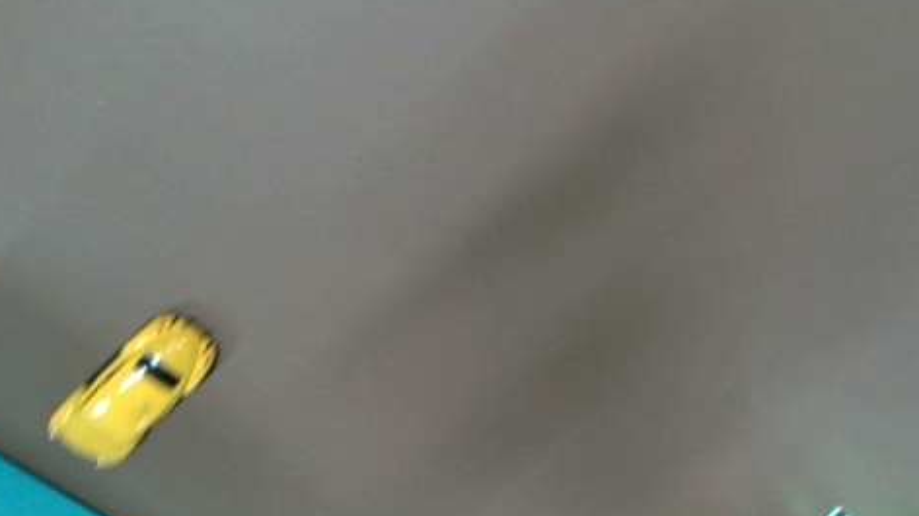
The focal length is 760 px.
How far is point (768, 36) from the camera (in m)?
0.452
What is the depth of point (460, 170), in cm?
45.3
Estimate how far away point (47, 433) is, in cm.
47.2
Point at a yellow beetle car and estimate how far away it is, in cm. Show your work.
Pixel: (164, 363)
Edges: (73, 450), (200, 326)
Size in the image = √((200 − 73)² + (450 − 326)²) = 177 px
Physical size ≈ 10.4 cm
Distance = focal length × physical size / size in the image = 760 × 10.4 / 177 = 44.7 cm
